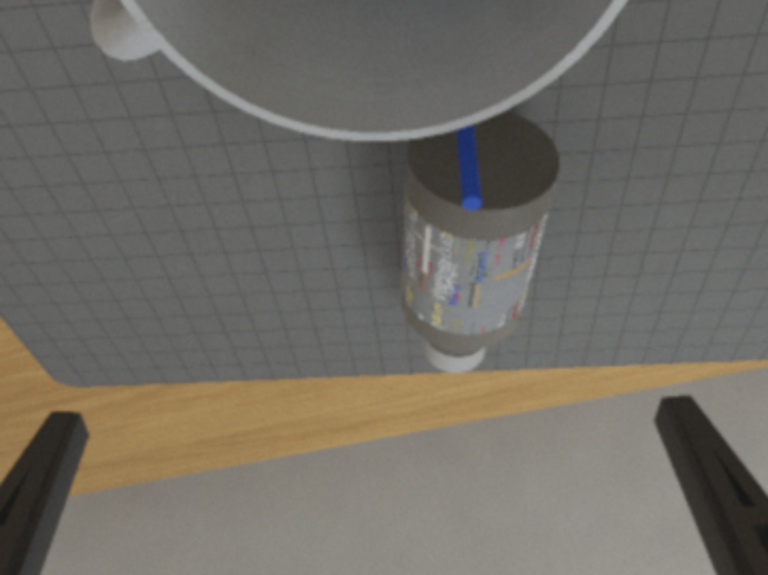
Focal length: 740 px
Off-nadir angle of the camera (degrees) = 52
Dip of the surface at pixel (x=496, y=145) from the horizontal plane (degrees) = 90
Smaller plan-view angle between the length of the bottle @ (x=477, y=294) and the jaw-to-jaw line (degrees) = 89
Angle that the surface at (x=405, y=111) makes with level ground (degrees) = 90
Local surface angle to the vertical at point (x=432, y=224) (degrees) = 48
